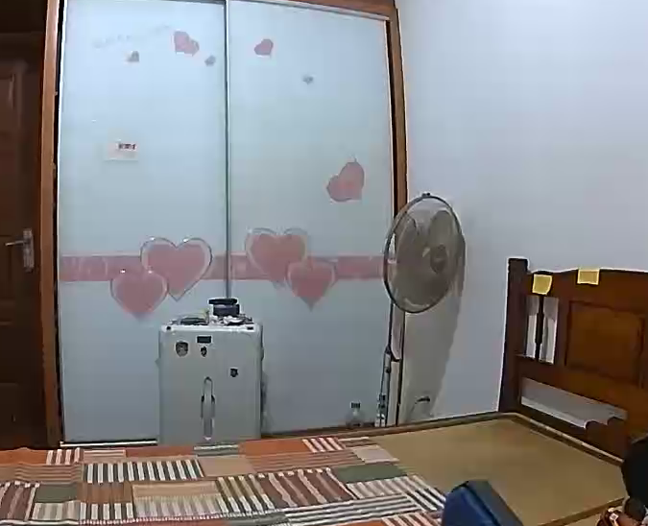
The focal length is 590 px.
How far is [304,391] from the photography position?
2.51 m

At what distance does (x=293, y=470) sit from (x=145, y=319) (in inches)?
44.93

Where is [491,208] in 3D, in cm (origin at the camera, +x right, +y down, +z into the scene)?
(62.3, -20.5, 212.8)

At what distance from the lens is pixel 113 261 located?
7.346 ft

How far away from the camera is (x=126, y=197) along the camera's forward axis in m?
2.26

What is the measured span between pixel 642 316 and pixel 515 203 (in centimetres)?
68.2

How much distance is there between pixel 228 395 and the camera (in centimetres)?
200.8

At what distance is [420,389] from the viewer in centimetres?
251.0

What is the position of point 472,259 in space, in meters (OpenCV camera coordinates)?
(0.579, -0.020, 2.244)

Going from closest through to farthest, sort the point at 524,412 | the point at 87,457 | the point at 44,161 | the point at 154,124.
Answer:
the point at 87,457 → the point at 524,412 → the point at 44,161 → the point at 154,124

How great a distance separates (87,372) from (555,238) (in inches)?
71.20

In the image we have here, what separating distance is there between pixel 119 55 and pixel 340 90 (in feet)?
3.19

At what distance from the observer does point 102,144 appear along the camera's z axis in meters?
2.22

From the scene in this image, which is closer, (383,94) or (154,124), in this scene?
(154,124)

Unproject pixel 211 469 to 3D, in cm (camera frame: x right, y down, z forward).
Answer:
(-26.4, 50.4, 135.9)

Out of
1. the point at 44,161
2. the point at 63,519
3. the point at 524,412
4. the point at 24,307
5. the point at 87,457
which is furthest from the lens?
the point at 24,307

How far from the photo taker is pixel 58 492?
1.13 metres

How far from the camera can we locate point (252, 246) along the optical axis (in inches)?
96.01

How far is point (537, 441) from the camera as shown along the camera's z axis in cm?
163.6

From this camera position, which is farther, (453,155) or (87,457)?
(453,155)

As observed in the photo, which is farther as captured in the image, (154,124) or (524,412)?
(154,124)

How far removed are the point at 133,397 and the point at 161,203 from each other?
0.80m

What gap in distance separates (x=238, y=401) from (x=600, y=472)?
1.24 metres
